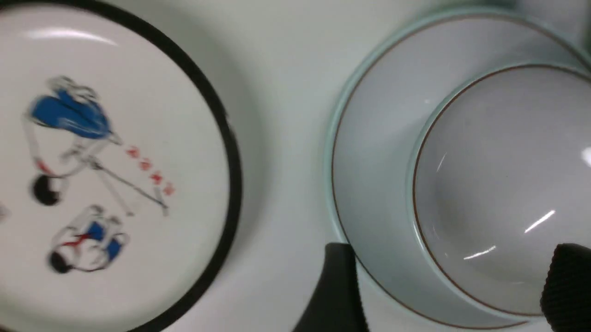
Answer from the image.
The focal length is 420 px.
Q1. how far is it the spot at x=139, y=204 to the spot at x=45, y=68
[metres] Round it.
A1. Estimated: 0.09 metres.

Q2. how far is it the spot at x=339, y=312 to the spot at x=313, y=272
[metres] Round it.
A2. Estimated: 0.17 metres.

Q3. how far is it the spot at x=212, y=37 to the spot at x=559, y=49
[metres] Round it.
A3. Estimated: 0.19 metres.

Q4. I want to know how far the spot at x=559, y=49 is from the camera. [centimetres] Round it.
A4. I'd estimate 23 centimetres.

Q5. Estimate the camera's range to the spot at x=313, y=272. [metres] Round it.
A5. Estimated at 0.25 metres.

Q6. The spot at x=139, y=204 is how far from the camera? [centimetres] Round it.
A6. 23 centimetres from the camera.

